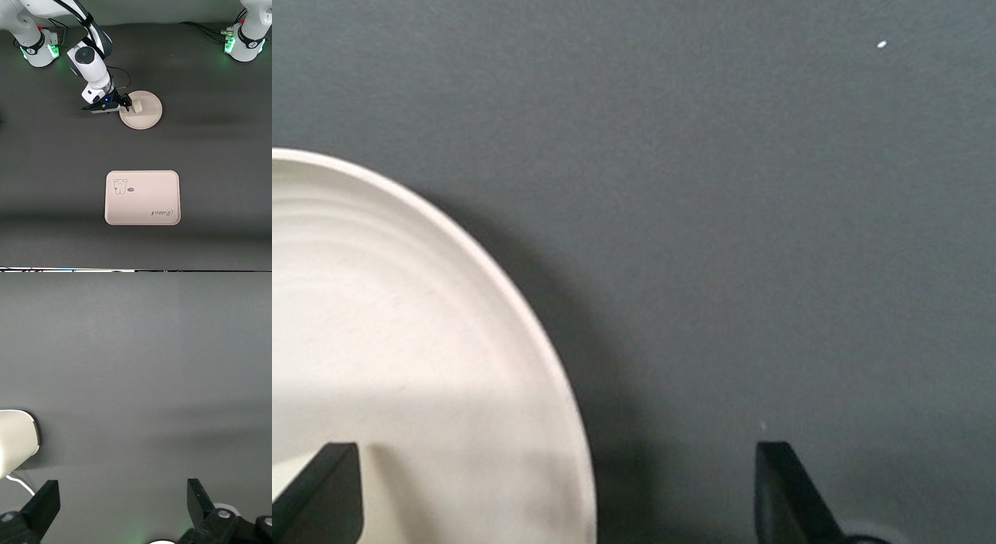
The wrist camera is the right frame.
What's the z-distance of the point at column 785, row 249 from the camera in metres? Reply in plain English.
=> The point at column 785, row 249 sits 0.190 metres from the camera.
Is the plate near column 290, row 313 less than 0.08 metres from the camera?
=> Nope
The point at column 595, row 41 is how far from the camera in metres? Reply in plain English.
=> The camera sees the point at column 595, row 41 at a depth of 0.192 metres.
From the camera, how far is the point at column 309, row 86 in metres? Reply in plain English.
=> The point at column 309, row 86 sits 0.205 metres from the camera.
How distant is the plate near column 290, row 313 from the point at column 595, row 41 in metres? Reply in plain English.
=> Measured point to point, the point at column 595, row 41 and the plate near column 290, row 313 are 0.123 metres apart.
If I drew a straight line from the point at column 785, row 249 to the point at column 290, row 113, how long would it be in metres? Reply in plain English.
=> The Euclidean distance from the point at column 785, row 249 to the point at column 290, row 113 measures 0.160 metres.
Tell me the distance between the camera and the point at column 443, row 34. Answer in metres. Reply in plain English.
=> The camera sees the point at column 443, row 34 at a depth of 0.198 metres.
